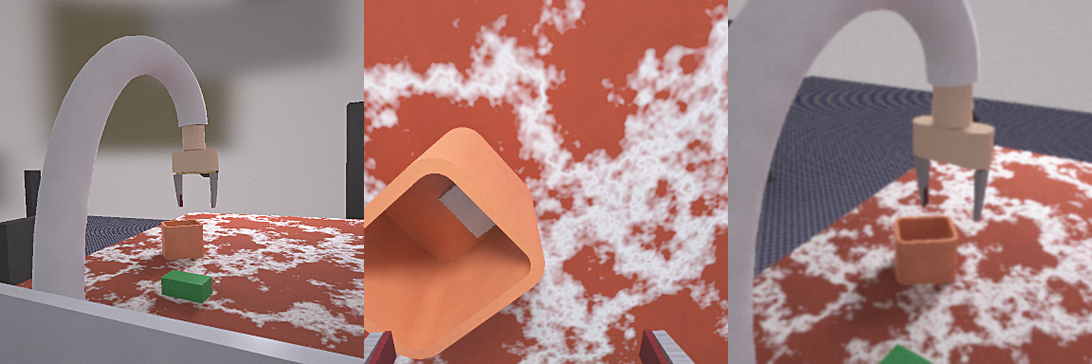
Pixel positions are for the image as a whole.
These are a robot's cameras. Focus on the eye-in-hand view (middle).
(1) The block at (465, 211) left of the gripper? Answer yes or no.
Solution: Yes.
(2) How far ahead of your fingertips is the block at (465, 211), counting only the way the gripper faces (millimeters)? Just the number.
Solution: 114
